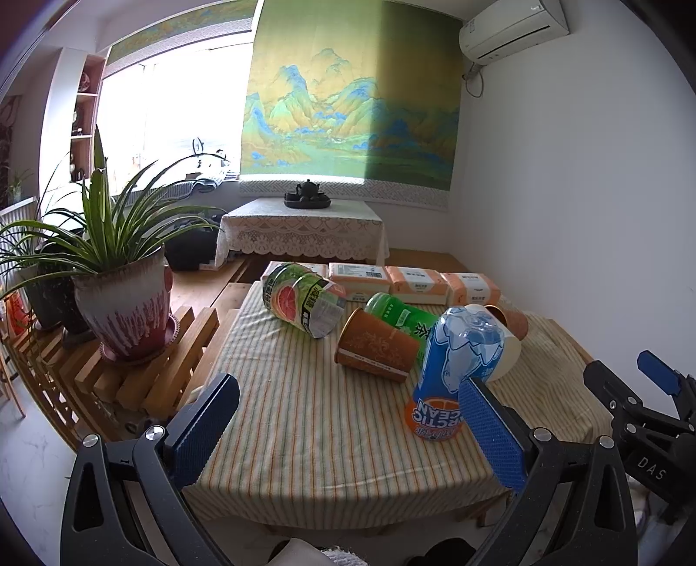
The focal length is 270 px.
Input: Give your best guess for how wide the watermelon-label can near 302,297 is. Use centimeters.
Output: 7.8
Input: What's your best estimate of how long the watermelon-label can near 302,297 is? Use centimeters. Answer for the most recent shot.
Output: 12.5
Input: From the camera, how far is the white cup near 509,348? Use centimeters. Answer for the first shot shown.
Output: 29.1
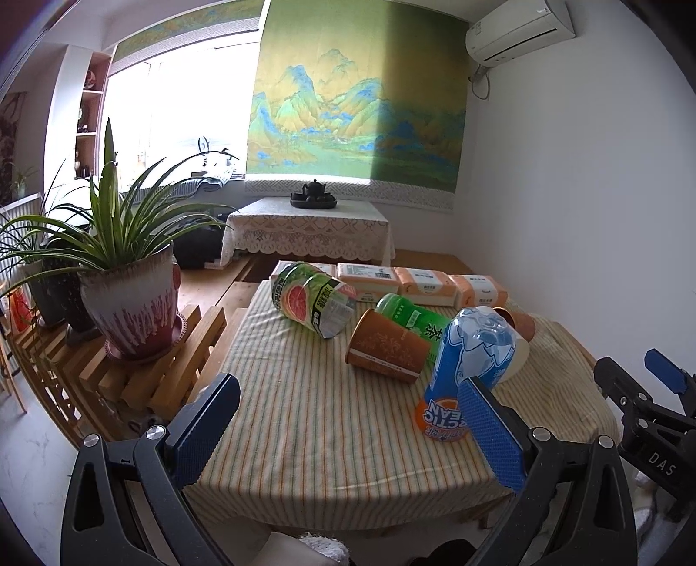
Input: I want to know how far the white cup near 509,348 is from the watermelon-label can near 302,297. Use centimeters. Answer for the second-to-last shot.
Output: 27.6
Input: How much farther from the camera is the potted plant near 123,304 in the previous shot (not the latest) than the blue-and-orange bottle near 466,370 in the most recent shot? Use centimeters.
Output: 4.2
